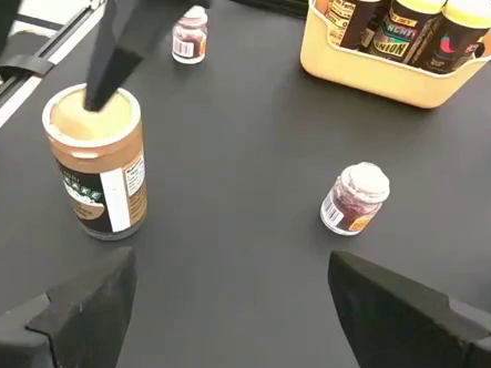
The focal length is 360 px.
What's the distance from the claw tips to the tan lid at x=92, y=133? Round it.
roughly 14 cm
